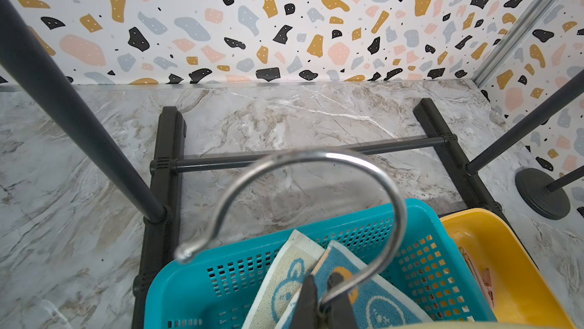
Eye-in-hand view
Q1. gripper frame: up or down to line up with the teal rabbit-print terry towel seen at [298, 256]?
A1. down

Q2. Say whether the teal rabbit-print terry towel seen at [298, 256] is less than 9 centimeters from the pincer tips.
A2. nope

